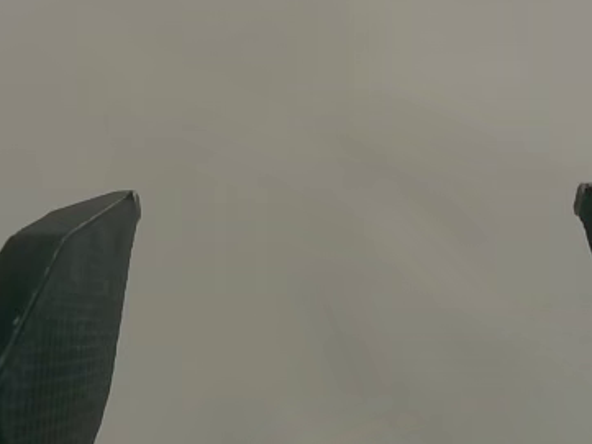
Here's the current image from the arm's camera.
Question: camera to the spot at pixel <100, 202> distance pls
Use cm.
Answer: 9.4 centimetres.

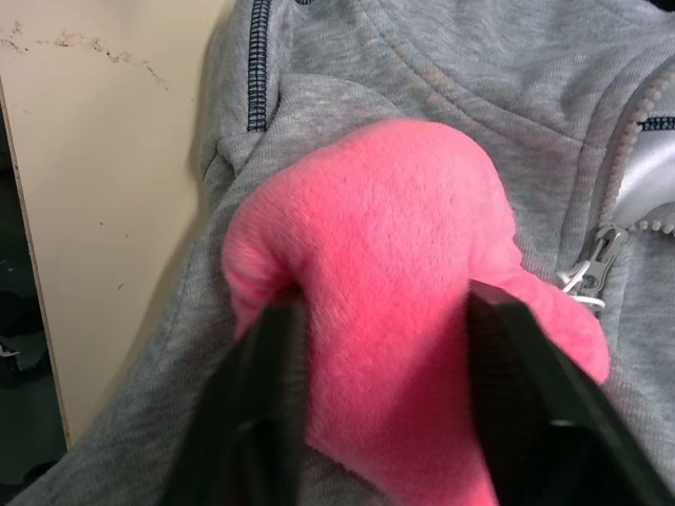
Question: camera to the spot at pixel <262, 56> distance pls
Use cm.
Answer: 13.6 centimetres.

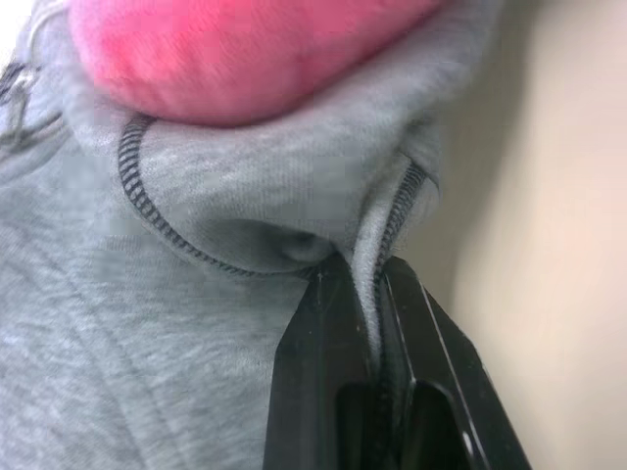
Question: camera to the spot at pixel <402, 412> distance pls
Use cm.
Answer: 6.1 centimetres.

